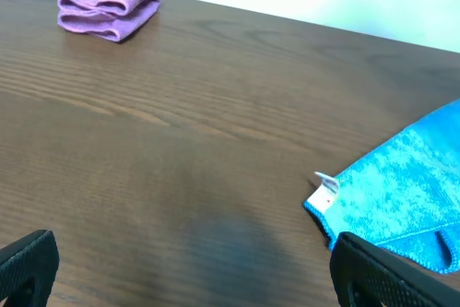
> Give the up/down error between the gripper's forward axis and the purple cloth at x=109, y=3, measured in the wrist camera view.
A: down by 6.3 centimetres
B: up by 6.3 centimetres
B
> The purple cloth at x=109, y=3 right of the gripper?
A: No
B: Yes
A
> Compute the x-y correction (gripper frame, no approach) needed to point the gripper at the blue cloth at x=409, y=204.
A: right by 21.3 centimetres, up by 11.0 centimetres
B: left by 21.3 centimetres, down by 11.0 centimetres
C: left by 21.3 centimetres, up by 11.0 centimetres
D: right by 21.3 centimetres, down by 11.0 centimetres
D
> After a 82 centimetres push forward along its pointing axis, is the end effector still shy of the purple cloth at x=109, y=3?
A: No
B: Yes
A
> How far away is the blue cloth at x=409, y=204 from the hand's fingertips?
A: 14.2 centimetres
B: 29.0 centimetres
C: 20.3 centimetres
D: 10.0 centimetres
B
